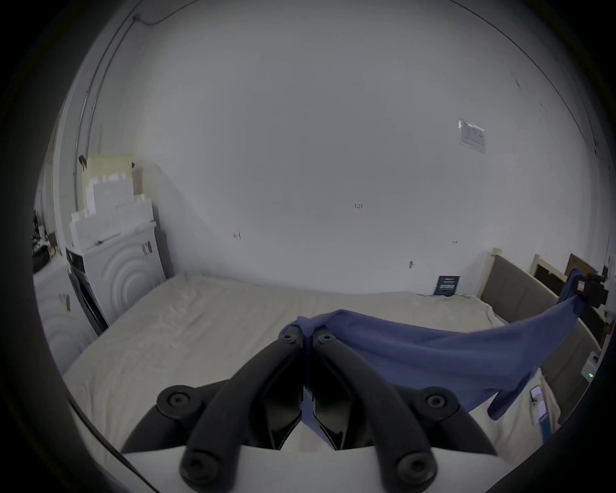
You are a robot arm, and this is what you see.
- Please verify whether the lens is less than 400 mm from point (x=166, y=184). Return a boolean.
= False
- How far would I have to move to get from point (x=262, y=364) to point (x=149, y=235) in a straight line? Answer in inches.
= 50
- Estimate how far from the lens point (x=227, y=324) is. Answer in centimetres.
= 67
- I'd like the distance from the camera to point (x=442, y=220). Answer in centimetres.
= 80
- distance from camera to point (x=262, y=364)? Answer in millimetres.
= 66
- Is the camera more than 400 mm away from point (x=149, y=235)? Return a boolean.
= True
